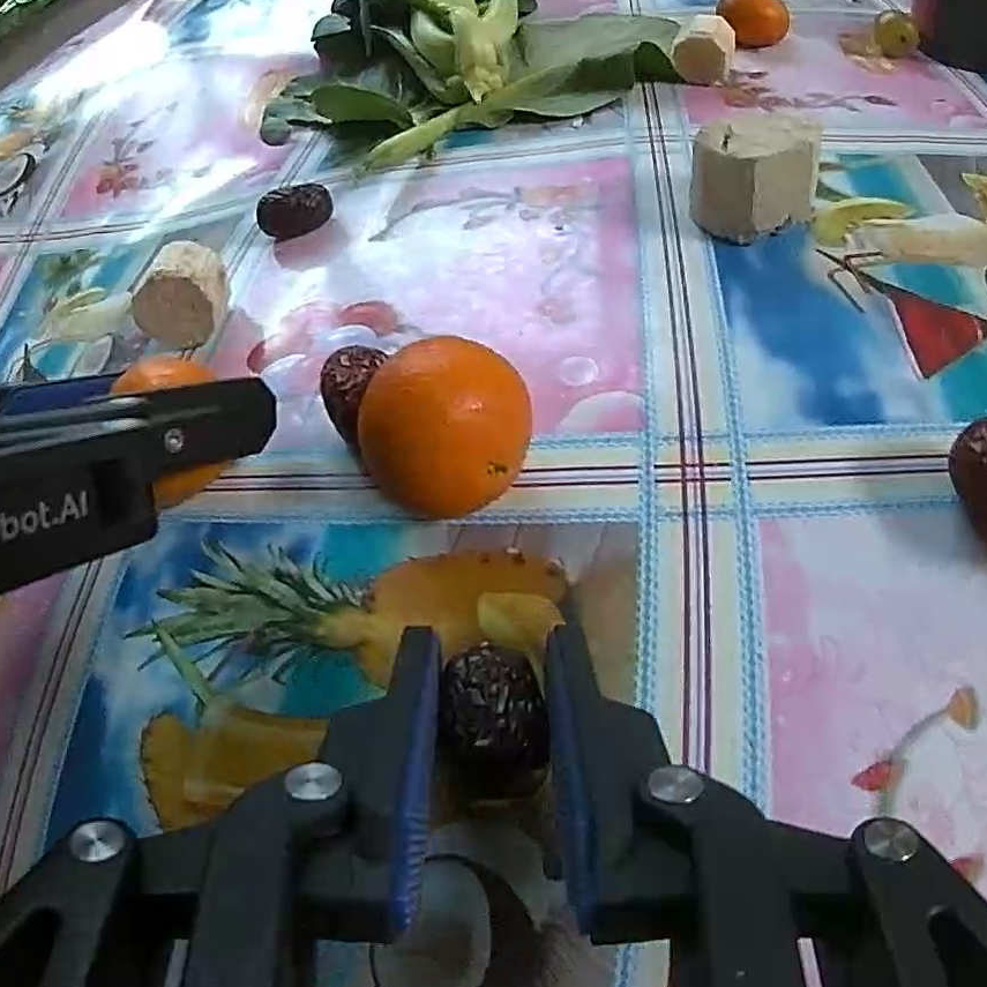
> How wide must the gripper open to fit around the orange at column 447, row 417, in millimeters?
It's about 32 mm across.
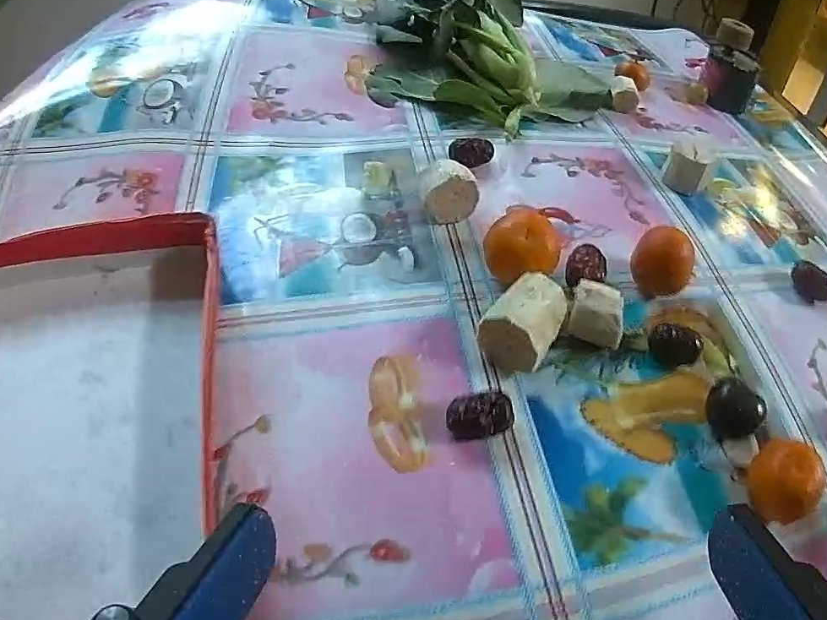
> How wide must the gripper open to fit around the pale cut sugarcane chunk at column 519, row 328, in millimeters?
It's about 28 mm across.
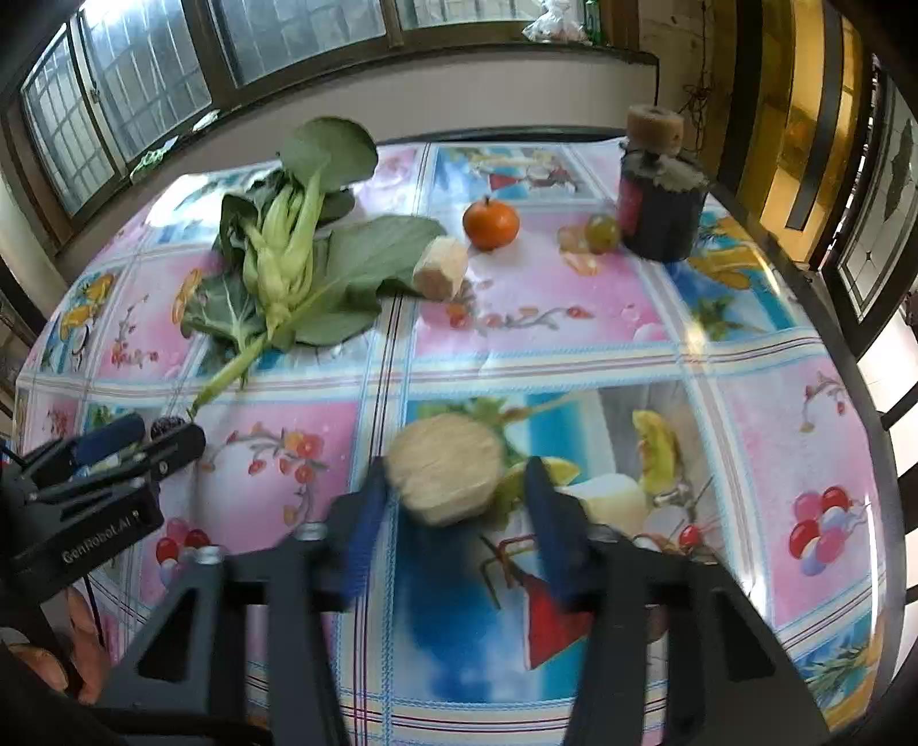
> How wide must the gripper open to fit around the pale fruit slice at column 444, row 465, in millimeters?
It's about 34 mm across.
